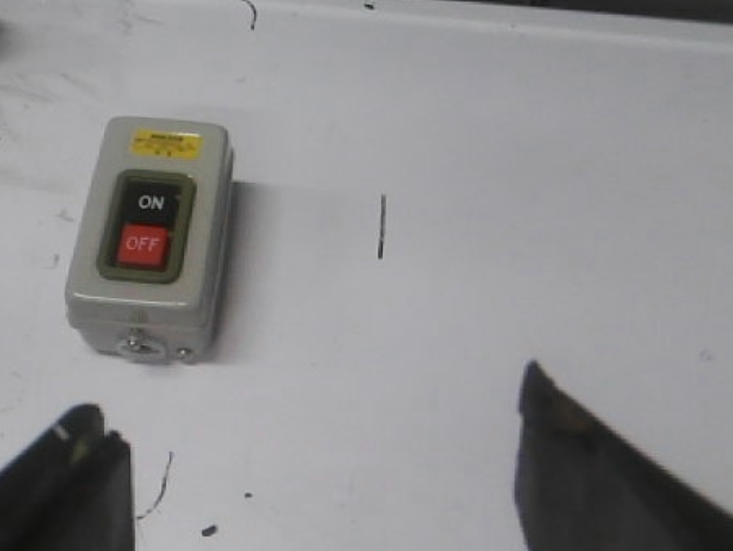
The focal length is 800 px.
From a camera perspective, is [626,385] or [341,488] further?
[626,385]

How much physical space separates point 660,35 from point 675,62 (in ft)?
0.069

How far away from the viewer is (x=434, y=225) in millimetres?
399

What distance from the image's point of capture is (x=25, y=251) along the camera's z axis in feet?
1.206

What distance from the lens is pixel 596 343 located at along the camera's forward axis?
37.7 cm

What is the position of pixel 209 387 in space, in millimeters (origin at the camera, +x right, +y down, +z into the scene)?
(-68, 48, 345)

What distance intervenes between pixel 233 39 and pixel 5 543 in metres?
0.404

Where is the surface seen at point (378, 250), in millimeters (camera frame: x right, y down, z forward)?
(6, -12, 388)

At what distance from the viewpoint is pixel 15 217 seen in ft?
1.233

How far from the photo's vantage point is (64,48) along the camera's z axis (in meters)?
0.430

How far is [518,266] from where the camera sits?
393 mm

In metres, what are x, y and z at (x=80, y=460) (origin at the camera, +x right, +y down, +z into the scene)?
(-0.034, 0.022, 0.094)

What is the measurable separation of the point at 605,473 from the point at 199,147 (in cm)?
28.3

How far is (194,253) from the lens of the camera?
0.318 meters

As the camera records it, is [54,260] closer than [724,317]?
Yes

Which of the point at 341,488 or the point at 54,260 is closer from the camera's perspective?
the point at 341,488

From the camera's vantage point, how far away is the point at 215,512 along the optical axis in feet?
1.052

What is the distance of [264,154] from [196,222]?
0.314 ft

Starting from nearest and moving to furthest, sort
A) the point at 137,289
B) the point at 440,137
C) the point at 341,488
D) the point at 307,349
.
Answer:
the point at 137,289
the point at 341,488
the point at 307,349
the point at 440,137

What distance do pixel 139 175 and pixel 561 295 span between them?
202 millimetres

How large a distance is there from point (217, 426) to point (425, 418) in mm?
89

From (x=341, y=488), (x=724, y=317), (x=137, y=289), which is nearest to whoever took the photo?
(x=137, y=289)

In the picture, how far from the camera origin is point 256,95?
428 millimetres
